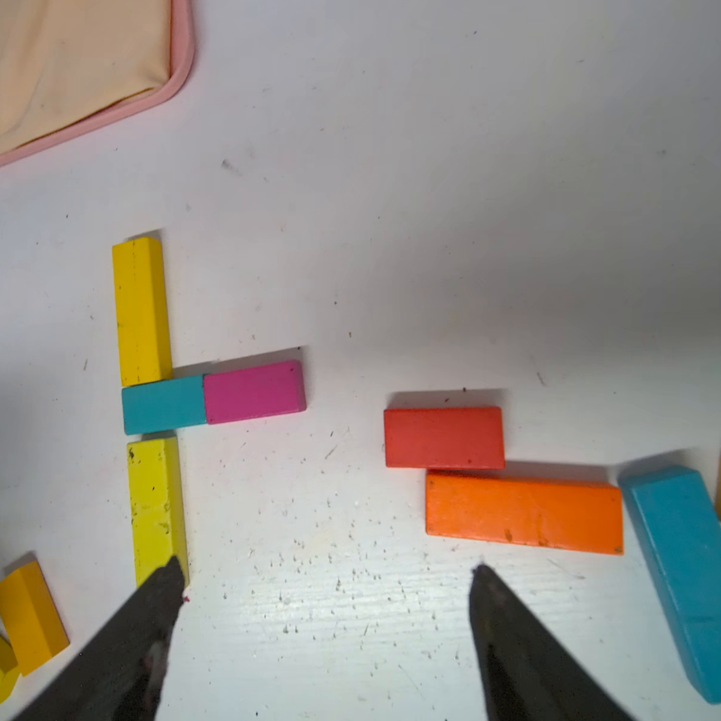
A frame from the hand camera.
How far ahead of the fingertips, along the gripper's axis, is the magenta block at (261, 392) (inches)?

5.6 inches.

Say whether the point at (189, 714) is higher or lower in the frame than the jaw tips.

Lower.

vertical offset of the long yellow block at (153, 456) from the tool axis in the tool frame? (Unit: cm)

Down by 7.8 centimeters.

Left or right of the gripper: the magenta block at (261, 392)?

Left.

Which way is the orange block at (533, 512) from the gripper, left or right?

Right.

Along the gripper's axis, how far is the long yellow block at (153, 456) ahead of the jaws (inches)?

5.5 inches.

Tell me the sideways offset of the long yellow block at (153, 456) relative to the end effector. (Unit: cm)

Left by 10.3 centimeters.

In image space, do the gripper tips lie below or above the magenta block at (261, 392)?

Below.

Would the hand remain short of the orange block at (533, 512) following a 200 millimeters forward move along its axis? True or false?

False.

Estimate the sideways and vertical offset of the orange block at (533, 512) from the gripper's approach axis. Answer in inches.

Right by 4.2 inches / down by 2.5 inches.

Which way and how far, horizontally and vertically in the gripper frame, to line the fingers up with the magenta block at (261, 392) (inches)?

Left by 1.3 inches / down by 1.4 inches.

